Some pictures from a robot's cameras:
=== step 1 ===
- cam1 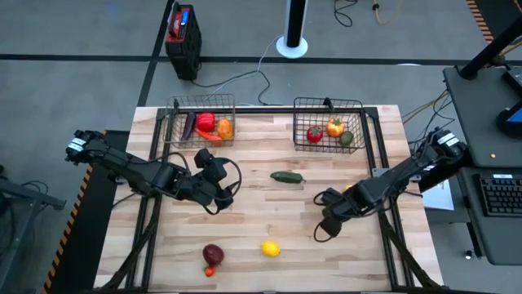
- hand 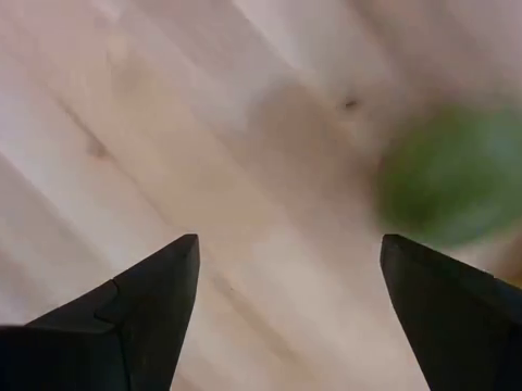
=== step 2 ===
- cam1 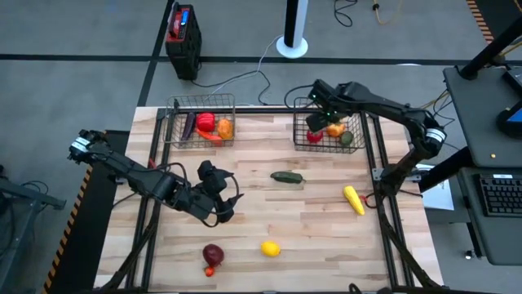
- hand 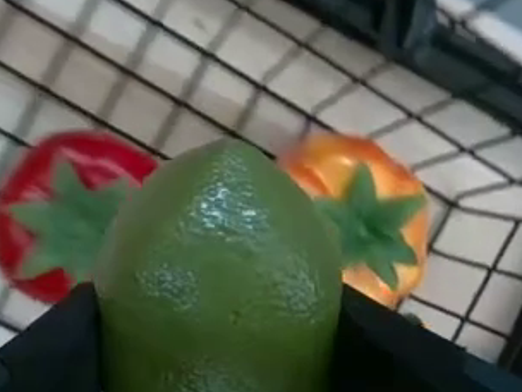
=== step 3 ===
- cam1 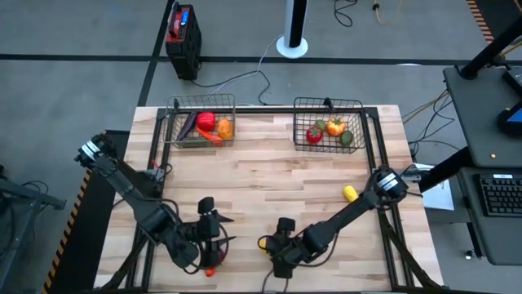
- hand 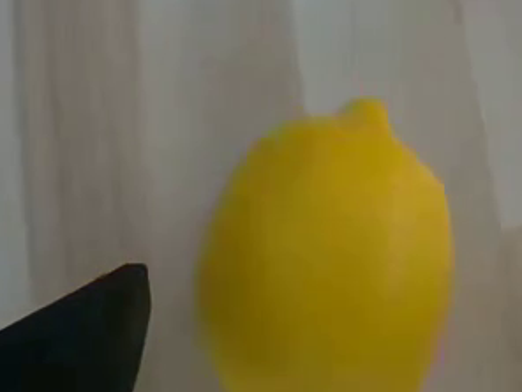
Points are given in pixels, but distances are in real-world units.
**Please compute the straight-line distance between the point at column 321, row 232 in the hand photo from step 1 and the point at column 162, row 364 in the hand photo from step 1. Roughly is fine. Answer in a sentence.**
My estimate is 4 inches.

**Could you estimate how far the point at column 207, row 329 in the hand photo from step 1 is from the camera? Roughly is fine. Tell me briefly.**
About 8 inches from the camera.

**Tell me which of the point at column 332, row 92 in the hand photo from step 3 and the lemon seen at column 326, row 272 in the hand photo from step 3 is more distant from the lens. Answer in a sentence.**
It's the point at column 332, row 92 in the hand photo from step 3.

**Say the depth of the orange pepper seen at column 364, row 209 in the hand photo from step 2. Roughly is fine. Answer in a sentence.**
That's 8 inches.

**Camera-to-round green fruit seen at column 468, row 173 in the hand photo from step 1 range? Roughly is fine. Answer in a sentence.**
I'd say 6 inches.

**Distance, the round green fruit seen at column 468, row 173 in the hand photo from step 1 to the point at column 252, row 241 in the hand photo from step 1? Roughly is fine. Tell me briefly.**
Roughly 4 inches in a straight line.

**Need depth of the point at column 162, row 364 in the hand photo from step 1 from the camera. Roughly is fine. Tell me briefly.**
Roughly 3 inches.

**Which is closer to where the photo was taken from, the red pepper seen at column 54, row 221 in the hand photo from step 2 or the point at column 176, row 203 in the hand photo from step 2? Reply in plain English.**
The point at column 176, row 203 in the hand photo from step 2, it seems.

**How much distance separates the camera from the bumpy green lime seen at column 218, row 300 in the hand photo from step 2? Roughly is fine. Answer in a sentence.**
It's 3 inches away.

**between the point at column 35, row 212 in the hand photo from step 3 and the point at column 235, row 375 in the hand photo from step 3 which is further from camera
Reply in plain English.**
Looks like the point at column 35, row 212 in the hand photo from step 3.

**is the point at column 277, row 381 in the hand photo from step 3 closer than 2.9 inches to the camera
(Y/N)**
N

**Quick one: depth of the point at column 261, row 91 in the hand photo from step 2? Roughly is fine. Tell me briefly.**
10 inches.

